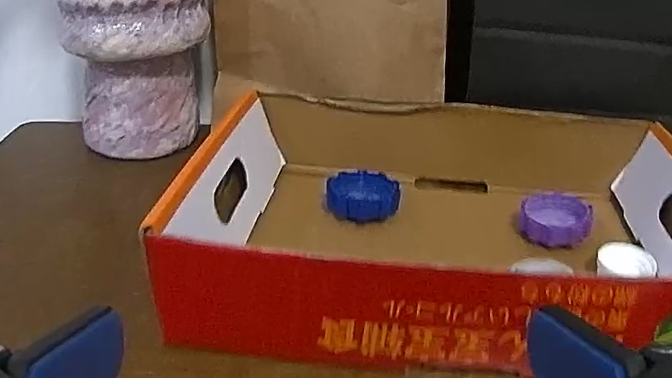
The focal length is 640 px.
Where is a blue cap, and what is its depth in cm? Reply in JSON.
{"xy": [355, 194], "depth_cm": 45.3}
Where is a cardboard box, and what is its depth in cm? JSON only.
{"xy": [252, 263], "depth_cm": 29.4}
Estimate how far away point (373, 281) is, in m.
0.288
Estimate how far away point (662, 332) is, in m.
0.282
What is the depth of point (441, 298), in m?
0.288
